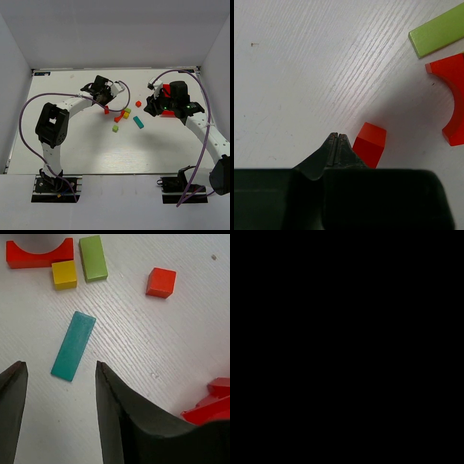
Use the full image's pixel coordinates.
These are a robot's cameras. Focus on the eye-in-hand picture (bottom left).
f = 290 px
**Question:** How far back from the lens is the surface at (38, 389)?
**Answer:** 32.1 cm

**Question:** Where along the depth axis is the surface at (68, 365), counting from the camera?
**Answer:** 31.9 cm

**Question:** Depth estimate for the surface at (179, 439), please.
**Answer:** 4.6 cm

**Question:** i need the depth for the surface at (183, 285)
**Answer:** 35.2 cm

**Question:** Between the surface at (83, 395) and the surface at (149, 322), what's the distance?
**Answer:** 11.2 cm

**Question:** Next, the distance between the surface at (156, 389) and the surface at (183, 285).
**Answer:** 12.5 cm

